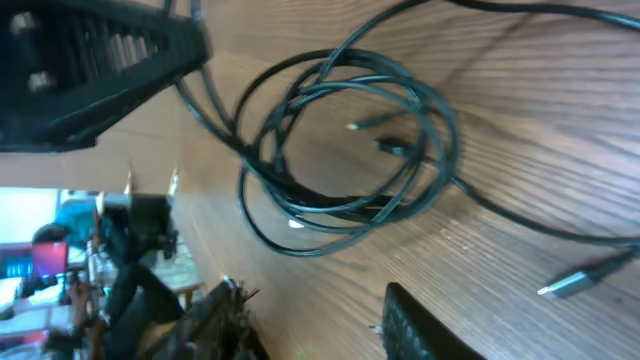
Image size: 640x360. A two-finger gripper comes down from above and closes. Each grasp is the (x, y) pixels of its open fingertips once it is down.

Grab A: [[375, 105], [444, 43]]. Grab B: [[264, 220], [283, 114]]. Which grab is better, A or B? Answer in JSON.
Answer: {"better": "B", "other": "slips"}

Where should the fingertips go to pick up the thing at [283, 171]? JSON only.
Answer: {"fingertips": [[261, 144], [300, 151]]}

